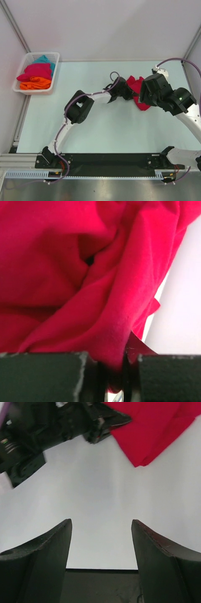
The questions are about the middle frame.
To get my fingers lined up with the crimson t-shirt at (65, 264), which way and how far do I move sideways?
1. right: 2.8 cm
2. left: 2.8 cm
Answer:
2. left: 2.8 cm
